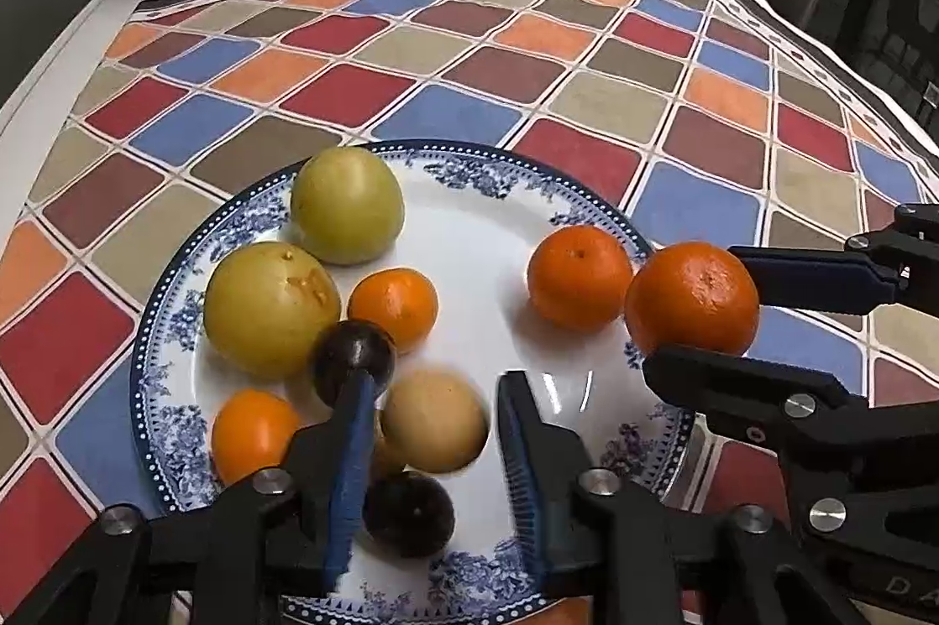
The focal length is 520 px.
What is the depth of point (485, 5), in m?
0.420
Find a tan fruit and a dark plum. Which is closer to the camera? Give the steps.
Tan fruit: at (433, 420), depth ≈ 10.3 cm
Dark plum: at (410, 513), depth ≈ 13.1 cm
Comparison: 10.3 < 13.1
Closer: tan fruit
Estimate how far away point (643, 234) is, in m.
0.233
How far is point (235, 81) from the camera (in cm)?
33.9
